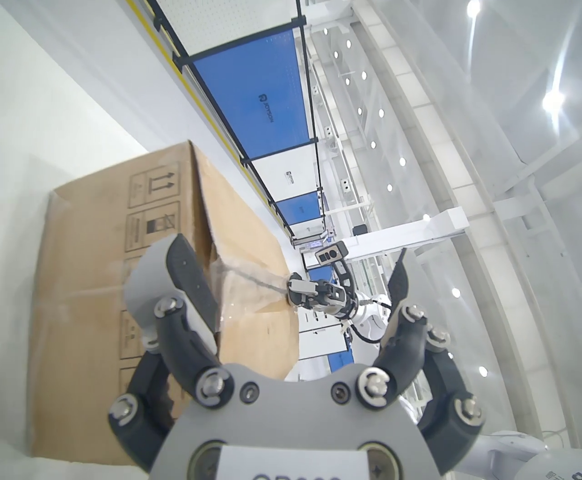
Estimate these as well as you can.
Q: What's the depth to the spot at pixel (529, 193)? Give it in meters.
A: 3.810 meters
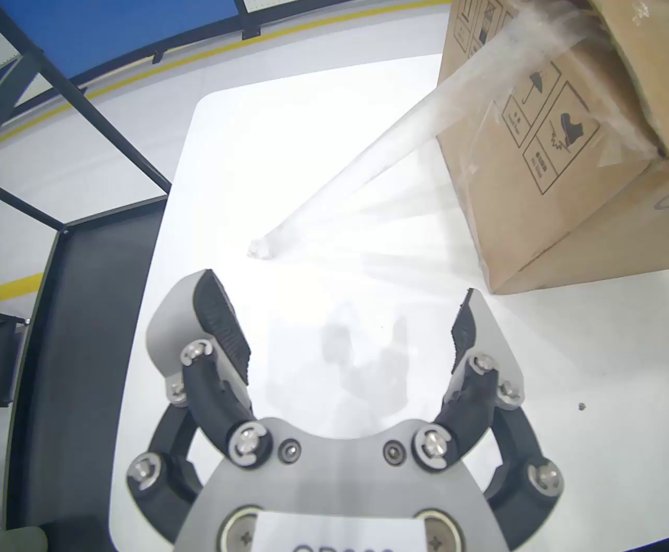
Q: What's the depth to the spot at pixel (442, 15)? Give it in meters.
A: 1.433 meters
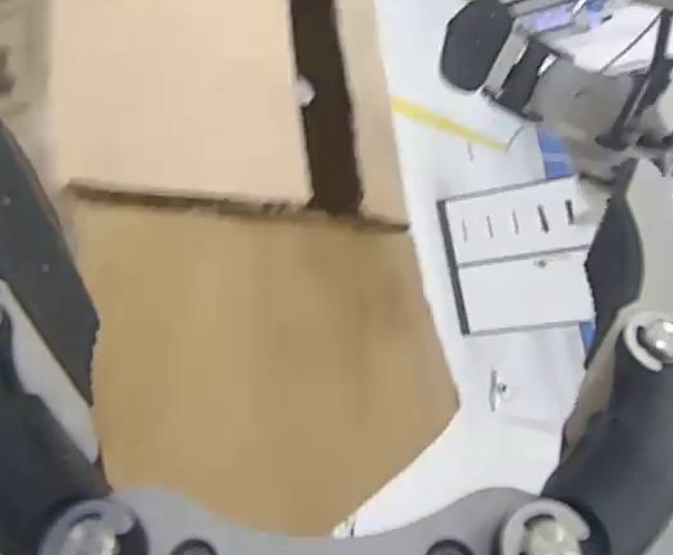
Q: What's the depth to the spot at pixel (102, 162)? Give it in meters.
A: 0.178 meters
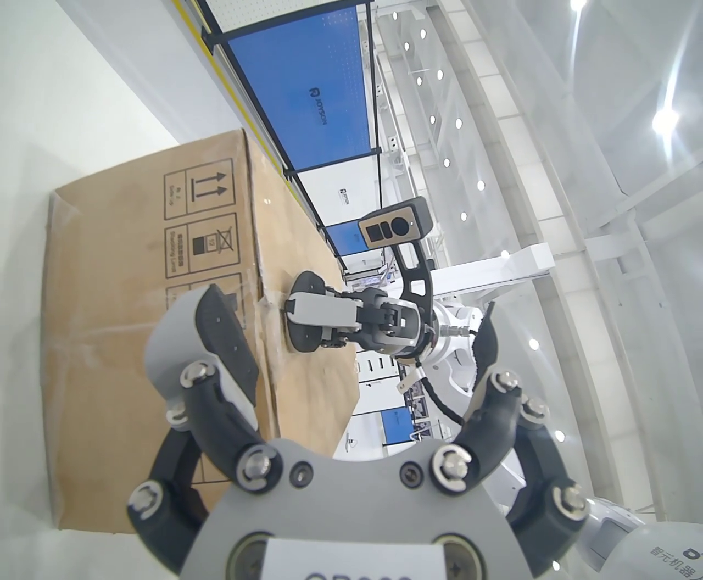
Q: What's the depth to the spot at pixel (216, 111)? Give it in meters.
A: 1.653 meters
